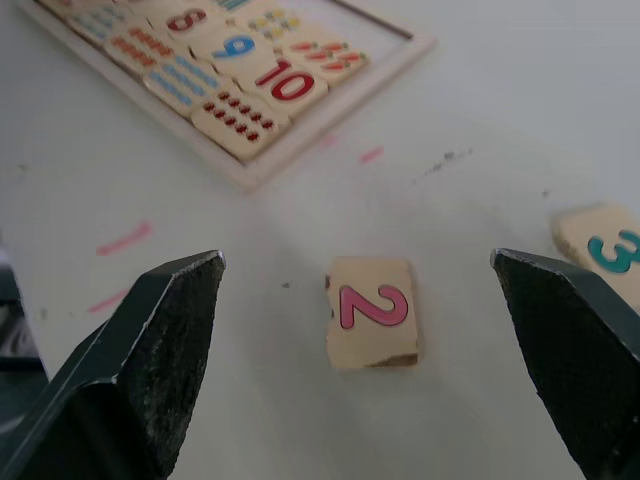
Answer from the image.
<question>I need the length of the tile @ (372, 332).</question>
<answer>From one end to the other, the tile @ (372, 332) is roughly 3.6cm.</answer>
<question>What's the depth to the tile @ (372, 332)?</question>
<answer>Looking through the camera, the tile @ (372, 332) is about 11.8cm away.</answer>
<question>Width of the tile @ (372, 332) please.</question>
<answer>To fit around the tile @ (372, 332), the fingers should spread 2.5cm.</answer>
